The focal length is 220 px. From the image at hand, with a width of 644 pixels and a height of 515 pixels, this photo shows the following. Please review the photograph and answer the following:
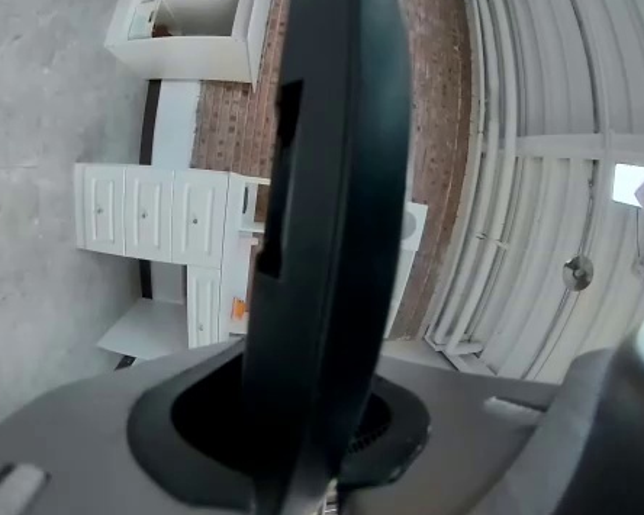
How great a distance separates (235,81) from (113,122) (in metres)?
0.81

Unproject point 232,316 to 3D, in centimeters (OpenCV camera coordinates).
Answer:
(-61.0, 43.0, 142.7)

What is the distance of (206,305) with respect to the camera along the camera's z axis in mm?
869

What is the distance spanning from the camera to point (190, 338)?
902mm

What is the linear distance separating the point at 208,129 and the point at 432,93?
1.79m

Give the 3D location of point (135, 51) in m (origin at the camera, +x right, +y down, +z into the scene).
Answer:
(-0.842, -0.979, 0.523)

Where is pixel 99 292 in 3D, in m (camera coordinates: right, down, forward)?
(-1.199, 0.232, 0.826)

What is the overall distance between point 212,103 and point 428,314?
2641 millimetres

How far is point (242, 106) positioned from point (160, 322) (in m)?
1.54

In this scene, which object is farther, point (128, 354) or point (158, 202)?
point (128, 354)

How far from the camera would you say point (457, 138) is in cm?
164.8

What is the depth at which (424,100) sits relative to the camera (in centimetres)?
146.6

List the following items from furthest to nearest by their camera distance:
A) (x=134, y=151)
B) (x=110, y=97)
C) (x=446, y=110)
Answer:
(x=446, y=110)
(x=134, y=151)
(x=110, y=97)

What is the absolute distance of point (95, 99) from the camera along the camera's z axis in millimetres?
509

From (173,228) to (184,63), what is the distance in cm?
92.2

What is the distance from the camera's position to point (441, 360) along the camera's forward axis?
1937mm

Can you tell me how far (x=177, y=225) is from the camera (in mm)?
736

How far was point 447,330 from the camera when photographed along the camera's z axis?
187.1cm

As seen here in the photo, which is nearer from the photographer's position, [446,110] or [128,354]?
[128,354]

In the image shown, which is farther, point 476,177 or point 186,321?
point 476,177

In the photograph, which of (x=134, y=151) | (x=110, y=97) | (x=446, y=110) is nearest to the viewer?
(x=110, y=97)

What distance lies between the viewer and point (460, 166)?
1.75 metres

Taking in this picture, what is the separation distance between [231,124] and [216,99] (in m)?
0.20
